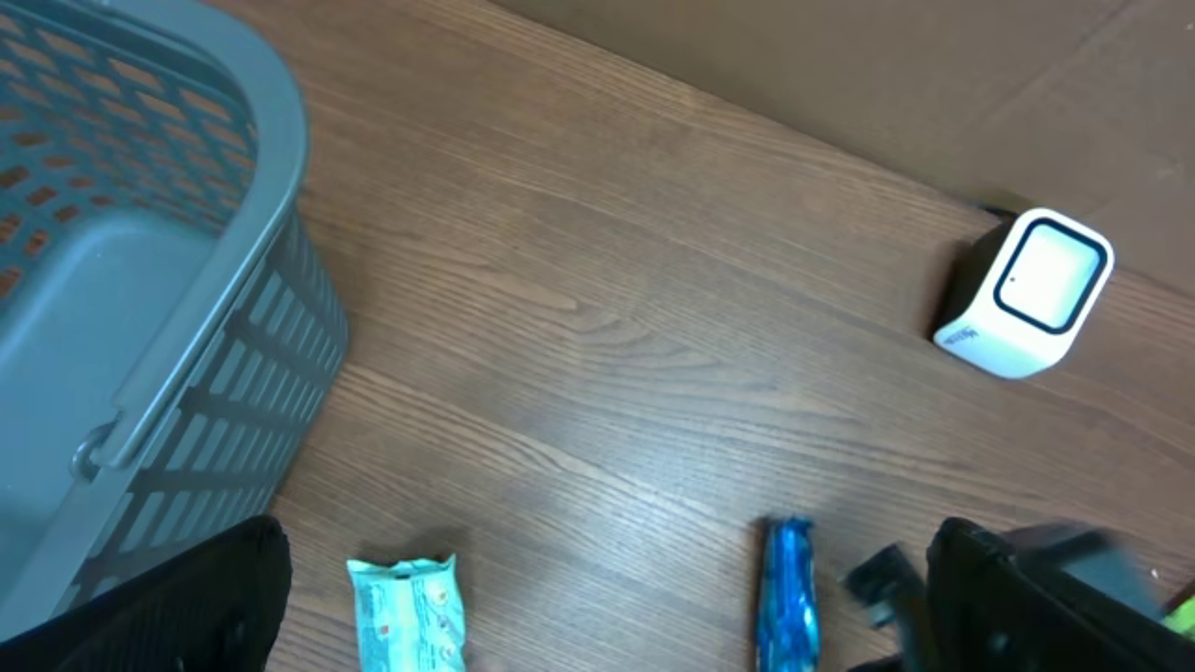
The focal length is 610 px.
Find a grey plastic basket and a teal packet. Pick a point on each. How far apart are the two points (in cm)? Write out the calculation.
Grey plastic basket: at (176, 329), depth ≈ 21.3 cm
Teal packet: at (404, 594), depth ≈ 41.1 cm
Difference in the image plane ≈ 17.8 cm
Depth difference = 41.1 - 21.3 = 19.8 cm
Straight-line distance = √(difference in the image plane² + depth difference²) = √(17.8² + 19.8²) = 26.6 cm
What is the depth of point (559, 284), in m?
0.523
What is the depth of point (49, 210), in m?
0.435
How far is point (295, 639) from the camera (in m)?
0.424
